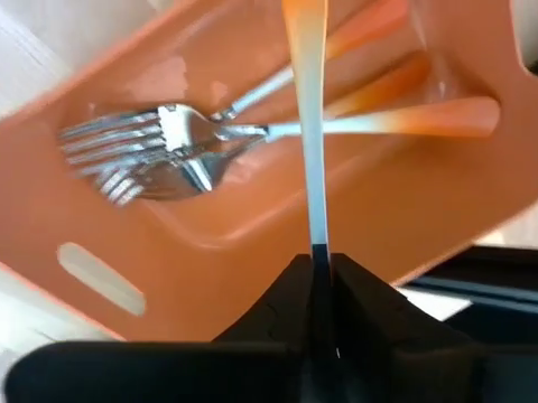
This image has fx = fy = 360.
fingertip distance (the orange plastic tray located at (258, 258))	0.11 m
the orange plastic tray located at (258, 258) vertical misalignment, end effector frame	0.05 m down
